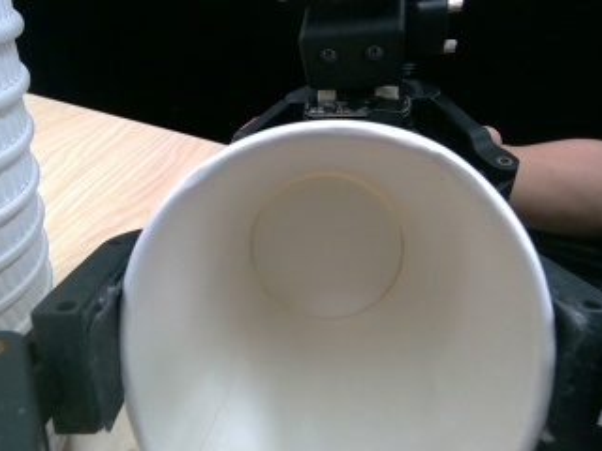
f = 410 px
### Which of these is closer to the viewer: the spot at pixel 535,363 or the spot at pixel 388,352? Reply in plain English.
The nearer to the camera, of the spot at pixel 535,363 and the spot at pixel 388,352, is the spot at pixel 535,363.

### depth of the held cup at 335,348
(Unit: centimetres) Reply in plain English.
The depth of the held cup at 335,348 is 12.0 cm.

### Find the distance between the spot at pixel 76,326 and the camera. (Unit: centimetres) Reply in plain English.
The spot at pixel 76,326 appears at a camera distance of 6.0 cm.

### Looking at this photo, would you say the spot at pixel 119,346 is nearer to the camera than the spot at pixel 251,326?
yes

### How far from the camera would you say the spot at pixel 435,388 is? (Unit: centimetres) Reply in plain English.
From the lens, the spot at pixel 435,388 is about 9.0 cm away.

